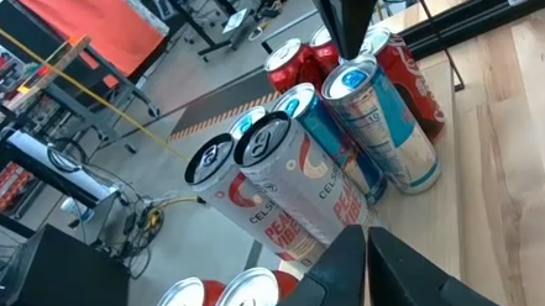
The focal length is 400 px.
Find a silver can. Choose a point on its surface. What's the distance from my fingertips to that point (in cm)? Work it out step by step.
Where the fingertips would meet: pixel (365, 242), depth ~ 11.0 cm
Silver can: pixel (282, 161), depth ~ 28.3 cm
Ahead = object depth - fingertip depth = 28.3 - 11.0 = 17.3 cm
Right of the fingertips ~ -4.3 cm
Down from the fingertips ~ -2.7 cm
Total distance = sqrt(ahead**2 + right**2 + down**2) = sqrt(17.3**2 + (-4.3)**2 + (-2.7)**2) = 18.0 cm
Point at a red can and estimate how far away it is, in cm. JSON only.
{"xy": [293, 68], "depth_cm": 46.0}
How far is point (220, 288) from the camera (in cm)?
28.9
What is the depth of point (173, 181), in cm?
299.0
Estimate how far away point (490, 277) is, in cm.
34.4
